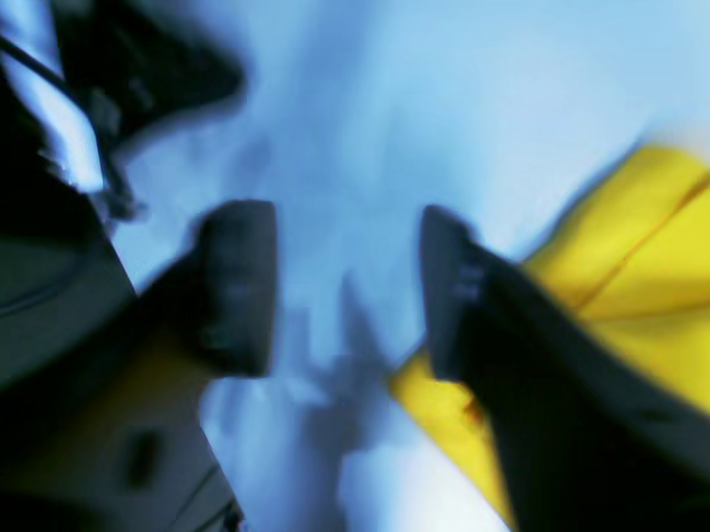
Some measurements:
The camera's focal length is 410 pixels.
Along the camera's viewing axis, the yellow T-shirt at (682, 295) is 8 in out.
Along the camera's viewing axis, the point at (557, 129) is 9 in out.
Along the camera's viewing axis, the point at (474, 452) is 8 in out.
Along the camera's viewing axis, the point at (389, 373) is 9 in out.
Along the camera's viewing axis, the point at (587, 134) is 9 in out.
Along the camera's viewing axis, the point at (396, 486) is 9 in out.
